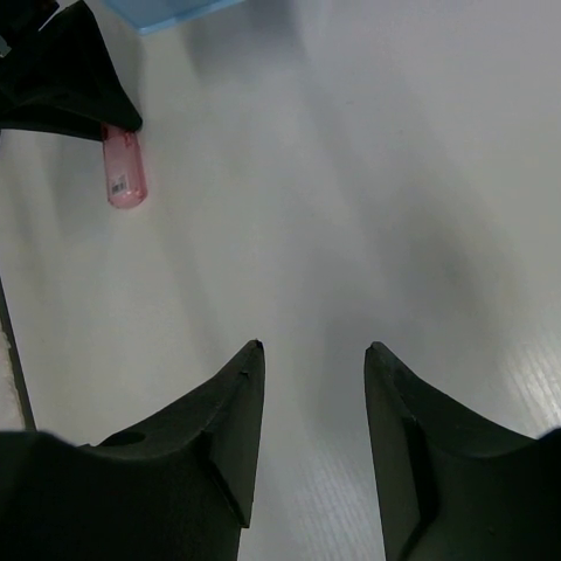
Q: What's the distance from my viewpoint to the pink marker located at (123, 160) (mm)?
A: 320 mm
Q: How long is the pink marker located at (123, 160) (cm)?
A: 5.5 cm
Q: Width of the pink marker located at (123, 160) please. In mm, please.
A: 27 mm
